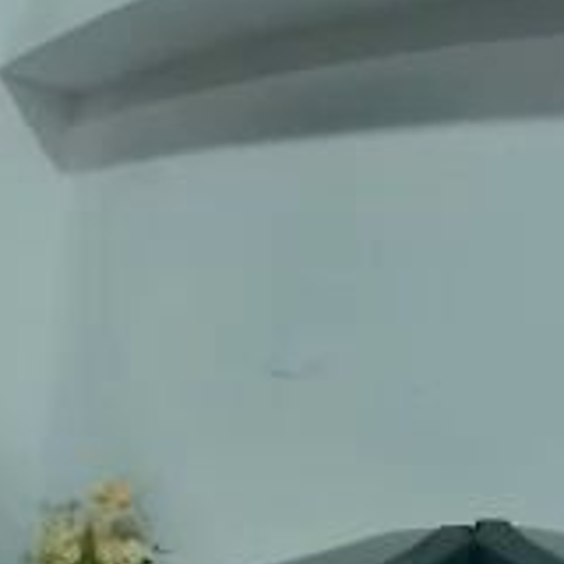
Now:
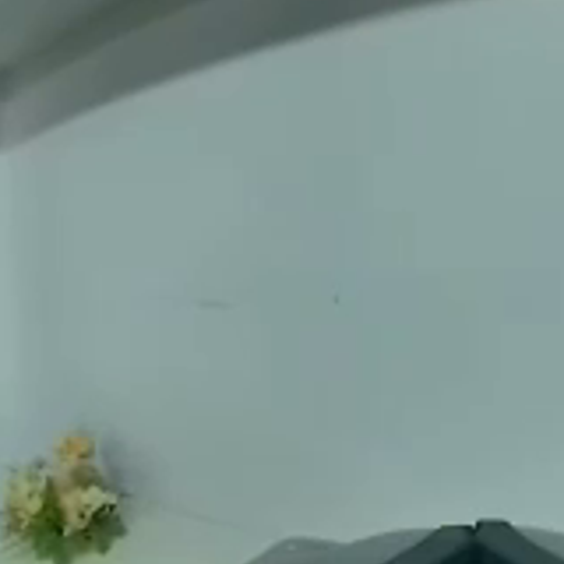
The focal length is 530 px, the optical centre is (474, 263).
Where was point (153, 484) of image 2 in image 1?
[191, 542]
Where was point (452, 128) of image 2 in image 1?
[559, 242]
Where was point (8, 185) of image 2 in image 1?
[66, 211]
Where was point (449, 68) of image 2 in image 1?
[560, 183]
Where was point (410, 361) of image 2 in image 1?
[490, 462]
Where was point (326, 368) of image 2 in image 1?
[399, 457]
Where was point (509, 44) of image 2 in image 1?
out of view
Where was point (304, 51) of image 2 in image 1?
[411, 140]
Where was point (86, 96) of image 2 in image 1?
[165, 140]
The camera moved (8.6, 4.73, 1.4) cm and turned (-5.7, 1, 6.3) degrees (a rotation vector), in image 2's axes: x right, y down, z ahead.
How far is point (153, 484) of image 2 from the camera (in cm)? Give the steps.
Match in image 1: (191, 542)
Lens distortion: too large to triangulate
Depth by eye ≈ 64.1 cm
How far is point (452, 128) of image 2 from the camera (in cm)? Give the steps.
Match in image 1: (559, 242)
Lens distortion: small
Without the rotation = (559, 242) rotated by (5.7, -1, -6.3) degrees = (545, 180)
Disparity in x = 545 − 452 = 93 px
Pixels from centre = 545 − 474 = 71 px
Depth = (focal length × move right − pixels from centre × move ahead) ÷ disparity = (530 × 8.6 − 71 × 1.4) ÷ 93 = (4558 − 99.4) ÷ 93 = 4458.6 ÷ 93 = 47.9 cm
